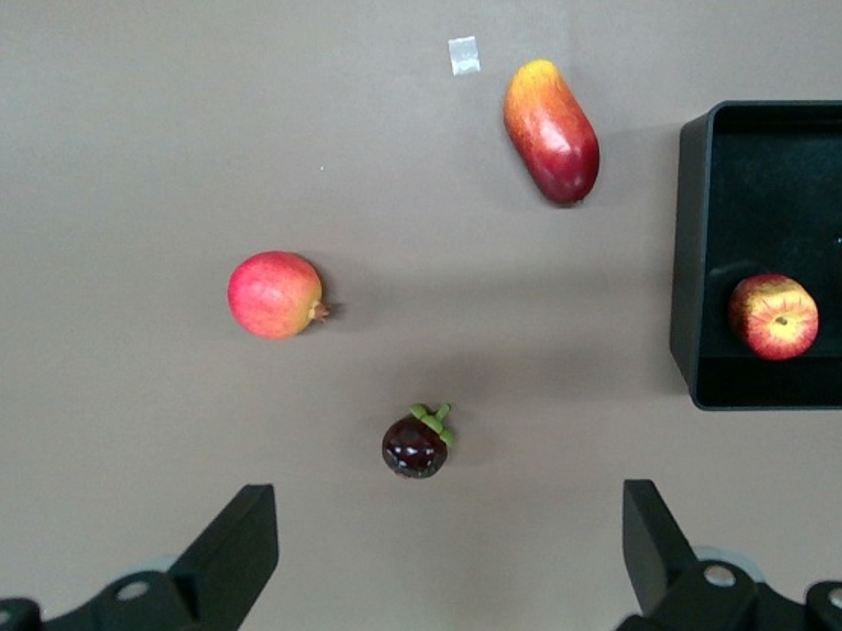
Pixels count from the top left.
For my lab report, what is the width of the small apple @ (774, 313)? (Unit: inches) Just the number.
Answer:
3.0
Jaw opening for the pink-red fruit @ (275, 290)? (Unit: inches) Just the number.
Answer:
2.9
